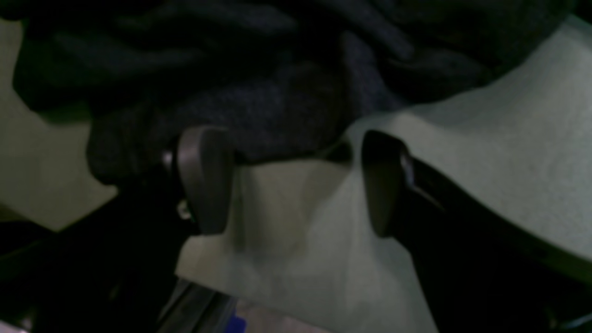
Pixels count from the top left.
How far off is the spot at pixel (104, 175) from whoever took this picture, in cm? Maybe 11.1 centimeters.
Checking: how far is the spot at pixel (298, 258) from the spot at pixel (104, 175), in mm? ~98 millimeters
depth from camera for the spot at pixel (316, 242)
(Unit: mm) Maybe 130 millimeters.
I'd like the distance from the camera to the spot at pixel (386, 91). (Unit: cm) About 11.5 centimeters from the camera.
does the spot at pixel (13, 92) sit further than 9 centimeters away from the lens yes
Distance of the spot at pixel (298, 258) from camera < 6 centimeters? no
